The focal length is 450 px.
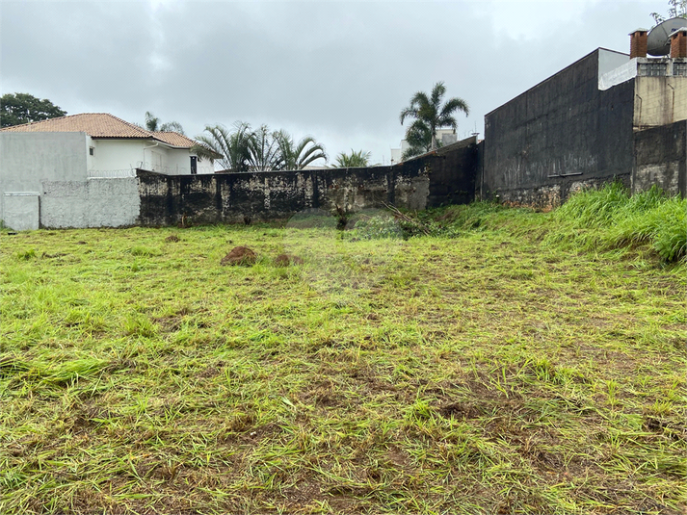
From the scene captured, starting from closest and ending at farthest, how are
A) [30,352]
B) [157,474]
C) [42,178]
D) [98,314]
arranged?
[157,474], [30,352], [98,314], [42,178]

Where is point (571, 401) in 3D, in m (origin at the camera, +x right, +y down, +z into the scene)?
(1.10, 0.69, 2.14)

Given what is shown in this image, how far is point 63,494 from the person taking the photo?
1562 mm

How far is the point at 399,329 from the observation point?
3.24 metres

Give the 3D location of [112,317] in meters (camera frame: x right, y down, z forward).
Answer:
(-1.81, 0.47, 3.49)

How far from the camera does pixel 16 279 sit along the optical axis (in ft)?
16.1

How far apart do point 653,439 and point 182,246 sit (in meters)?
8.01

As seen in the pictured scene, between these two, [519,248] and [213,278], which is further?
[519,248]

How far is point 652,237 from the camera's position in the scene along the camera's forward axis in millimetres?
5395

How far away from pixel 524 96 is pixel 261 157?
11.6 meters

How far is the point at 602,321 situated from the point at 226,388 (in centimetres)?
282

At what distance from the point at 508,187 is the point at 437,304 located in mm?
8188

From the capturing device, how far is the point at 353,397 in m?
2.23

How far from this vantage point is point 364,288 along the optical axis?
465 centimetres

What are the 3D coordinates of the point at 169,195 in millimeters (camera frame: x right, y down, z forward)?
(-5449, -1927, 13930)

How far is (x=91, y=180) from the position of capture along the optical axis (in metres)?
14.1

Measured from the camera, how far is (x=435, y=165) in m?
13.0

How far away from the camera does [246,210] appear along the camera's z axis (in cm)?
1379

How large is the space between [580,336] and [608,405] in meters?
1.03

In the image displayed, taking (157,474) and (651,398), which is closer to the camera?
(157,474)

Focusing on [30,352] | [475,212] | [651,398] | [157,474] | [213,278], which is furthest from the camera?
[475,212]

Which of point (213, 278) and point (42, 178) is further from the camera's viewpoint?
point (42, 178)

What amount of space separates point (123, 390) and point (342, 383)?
1135mm
